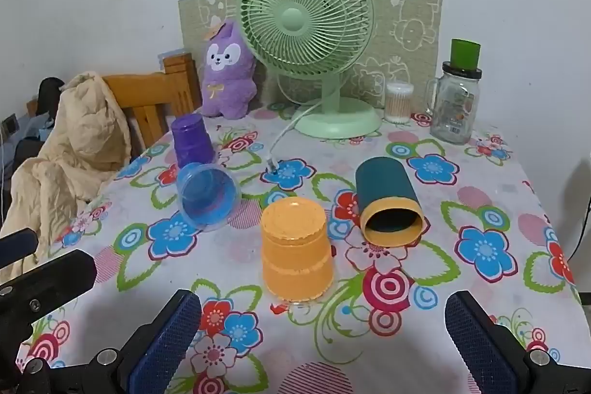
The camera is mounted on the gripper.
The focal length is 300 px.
**Question:** If the orange cup at pixel column 296, row 258 and the purple cup at pixel column 194, row 147 swapped places, would the orange cup at pixel column 296, row 258 look bigger to the camera afterward?
**Answer:** no

**Question:** Which way would a fan aimed from the purple cup at pixel column 194, row 147 at the orange cup at pixel column 296, row 258 push the air, right or left as seen by the camera?
**Answer:** right

**Question:** Suppose one were moved onto the camera's line of sight to the other, both keeping their distances. Which of the purple cup at pixel column 194, row 147 or the orange cup at pixel column 296, row 258 would be blocked?
**Answer:** the purple cup

**Question:** Suppose the purple cup at pixel column 194, row 147 and the orange cup at pixel column 296, row 258 switched positions. On which side of the purple cup at pixel column 194, row 147 would the orange cup at pixel column 296, row 258 then be, left or right?
**Answer:** left

**Question:** When handing tools across in bottom-to-top image order, which of the orange cup at pixel column 296, row 258 or the purple cup at pixel column 194, row 147 passes over first?
**Answer:** the orange cup

